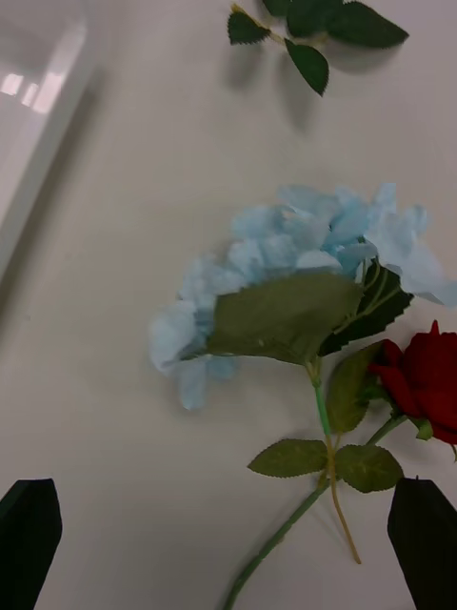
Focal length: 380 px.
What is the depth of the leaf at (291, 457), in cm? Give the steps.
Real size ≈ 5.3 cm
Opposite edges: (255, 457), (326, 457)
Size in the image = 326 - 255 = 71 px
Distance from the camera = focal length × real size / size in the image = 380 × 5.3 / 71 = 28.4 cm
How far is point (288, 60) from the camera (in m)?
0.28
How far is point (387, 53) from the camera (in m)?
0.30
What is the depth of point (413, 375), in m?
0.25
